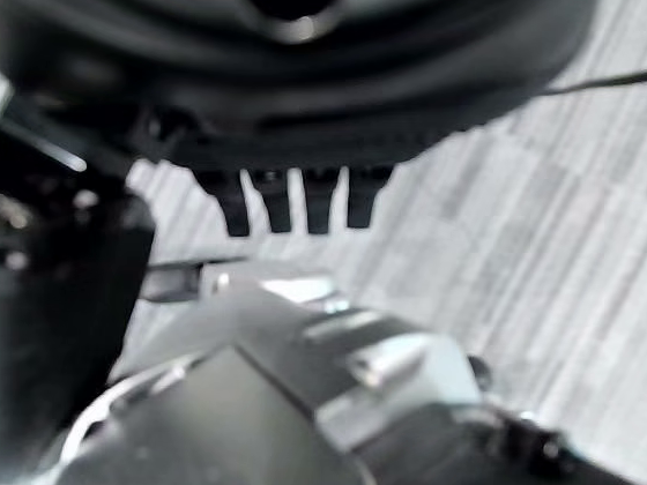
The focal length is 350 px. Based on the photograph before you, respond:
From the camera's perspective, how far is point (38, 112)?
5.5 cm

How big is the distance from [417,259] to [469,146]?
236 mm

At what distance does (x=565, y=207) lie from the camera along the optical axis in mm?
691

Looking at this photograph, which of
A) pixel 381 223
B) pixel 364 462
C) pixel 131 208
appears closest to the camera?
pixel 131 208

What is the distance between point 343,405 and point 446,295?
633mm

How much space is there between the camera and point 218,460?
8.0 centimetres

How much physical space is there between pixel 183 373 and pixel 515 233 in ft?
2.35

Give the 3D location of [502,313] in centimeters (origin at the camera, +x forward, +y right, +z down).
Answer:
(68.7, 34.2, 13.7)

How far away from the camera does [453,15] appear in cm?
4.8

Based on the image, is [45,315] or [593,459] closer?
[45,315]

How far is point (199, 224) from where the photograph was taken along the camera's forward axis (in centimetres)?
59.5

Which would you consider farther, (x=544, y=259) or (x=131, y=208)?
(x=544, y=259)

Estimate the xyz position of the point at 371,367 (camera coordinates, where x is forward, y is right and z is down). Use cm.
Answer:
(10.5, 1.4, 3.8)

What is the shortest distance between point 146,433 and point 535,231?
2.478 ft

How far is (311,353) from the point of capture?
11.1 centimetres

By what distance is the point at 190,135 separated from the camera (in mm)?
65

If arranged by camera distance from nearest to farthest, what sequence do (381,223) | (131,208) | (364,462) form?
(131,208), (364,462), (381,223)

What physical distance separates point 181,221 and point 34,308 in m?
0.56

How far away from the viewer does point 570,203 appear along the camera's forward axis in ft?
2.27

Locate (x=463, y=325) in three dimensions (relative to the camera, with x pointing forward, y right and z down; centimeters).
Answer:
(68.4, 26.9, 16.0)

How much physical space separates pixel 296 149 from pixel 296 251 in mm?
580

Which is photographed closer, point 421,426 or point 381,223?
point 421,426

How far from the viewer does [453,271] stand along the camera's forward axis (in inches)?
26.78
